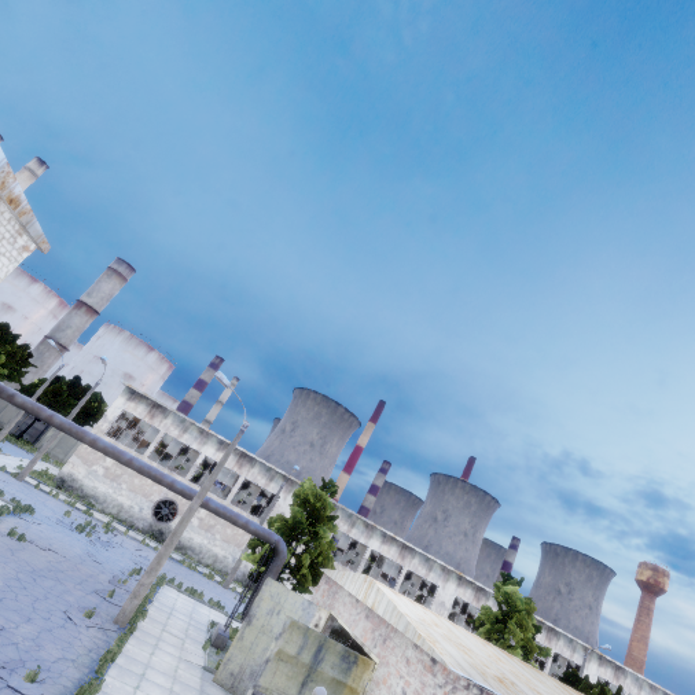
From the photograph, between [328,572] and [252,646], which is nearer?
[252,646]

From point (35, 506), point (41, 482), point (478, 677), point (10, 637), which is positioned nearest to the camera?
point (478, 677)

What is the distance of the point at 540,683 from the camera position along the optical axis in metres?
12.2

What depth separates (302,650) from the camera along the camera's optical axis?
1114cm

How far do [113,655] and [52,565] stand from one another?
25.9ft

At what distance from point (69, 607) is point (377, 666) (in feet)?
37.9

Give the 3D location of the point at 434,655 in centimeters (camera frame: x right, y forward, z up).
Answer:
(187, 892, -660)

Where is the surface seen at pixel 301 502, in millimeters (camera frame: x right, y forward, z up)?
(-2637, 25276, -9136)

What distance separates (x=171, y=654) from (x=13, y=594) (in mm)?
5850

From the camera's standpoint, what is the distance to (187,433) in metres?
40.2

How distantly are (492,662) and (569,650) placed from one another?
43.3m

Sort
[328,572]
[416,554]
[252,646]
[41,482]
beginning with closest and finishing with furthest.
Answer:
[252,646], [328,572], [41,482], [416,554]

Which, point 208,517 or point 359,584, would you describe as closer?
point 359,584

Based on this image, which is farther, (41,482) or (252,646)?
(41,482)

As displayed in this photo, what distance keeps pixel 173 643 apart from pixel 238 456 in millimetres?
23510

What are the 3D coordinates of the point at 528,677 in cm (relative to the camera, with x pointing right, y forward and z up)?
(522, 1195, -957)

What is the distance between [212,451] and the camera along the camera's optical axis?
40.3m

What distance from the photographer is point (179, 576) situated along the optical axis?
29.3 m

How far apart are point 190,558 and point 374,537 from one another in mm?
16588

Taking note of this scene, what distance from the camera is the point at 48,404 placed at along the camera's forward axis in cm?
5426

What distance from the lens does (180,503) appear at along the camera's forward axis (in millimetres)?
38271

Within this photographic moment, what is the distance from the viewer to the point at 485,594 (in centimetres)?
4241

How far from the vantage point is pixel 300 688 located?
10820mm
